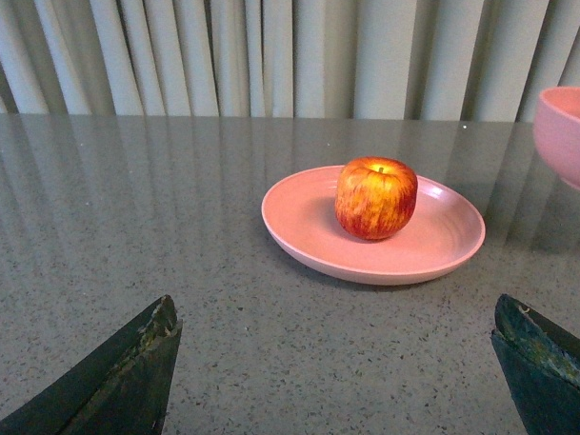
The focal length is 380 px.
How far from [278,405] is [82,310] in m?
0.156

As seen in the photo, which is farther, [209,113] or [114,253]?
[209,113]

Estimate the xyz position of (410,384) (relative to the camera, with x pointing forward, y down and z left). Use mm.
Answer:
(211, 93, -67)

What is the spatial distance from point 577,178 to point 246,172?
34.2cm

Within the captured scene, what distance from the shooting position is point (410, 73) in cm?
68.8

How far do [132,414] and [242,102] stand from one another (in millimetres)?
684

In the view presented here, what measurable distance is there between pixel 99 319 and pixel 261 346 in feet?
0.371

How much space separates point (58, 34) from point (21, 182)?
335mm

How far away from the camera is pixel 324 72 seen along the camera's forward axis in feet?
2.206

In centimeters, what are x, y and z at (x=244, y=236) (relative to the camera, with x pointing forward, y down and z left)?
(34.7, 1.7, 4.1)

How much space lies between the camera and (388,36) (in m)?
0.633

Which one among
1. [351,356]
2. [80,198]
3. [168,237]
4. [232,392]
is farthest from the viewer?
[80,198]

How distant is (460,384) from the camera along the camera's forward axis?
0.689 ft

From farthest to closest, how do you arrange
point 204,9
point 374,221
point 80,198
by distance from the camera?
1. point 204,9
2. point 80,198
3. point 374,221

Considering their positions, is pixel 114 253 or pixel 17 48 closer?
pixel 114 253

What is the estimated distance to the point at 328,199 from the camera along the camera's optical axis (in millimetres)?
400

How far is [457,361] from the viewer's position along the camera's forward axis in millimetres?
224

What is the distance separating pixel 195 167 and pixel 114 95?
0.326 meters

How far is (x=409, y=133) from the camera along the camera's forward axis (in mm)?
647

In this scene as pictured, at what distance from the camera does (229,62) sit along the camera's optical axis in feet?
2.167

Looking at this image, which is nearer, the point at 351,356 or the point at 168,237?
the point at 351,356

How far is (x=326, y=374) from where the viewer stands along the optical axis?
0.216 metres

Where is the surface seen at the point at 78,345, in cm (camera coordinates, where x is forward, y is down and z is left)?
(23.6, 7.9, 13.2)
